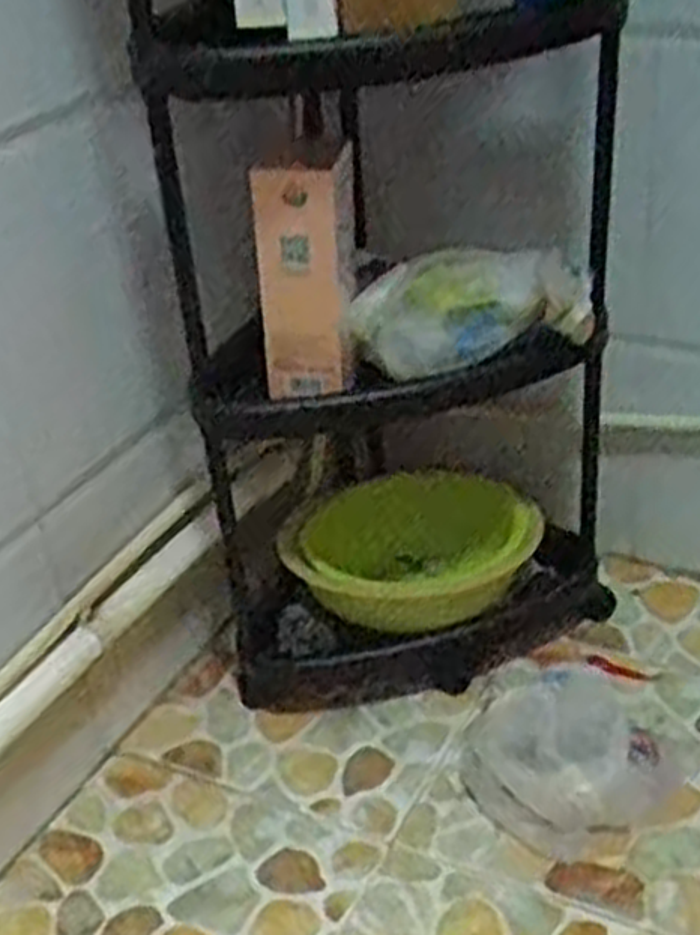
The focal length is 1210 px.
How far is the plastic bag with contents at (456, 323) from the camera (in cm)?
100.4
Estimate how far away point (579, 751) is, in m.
1.05
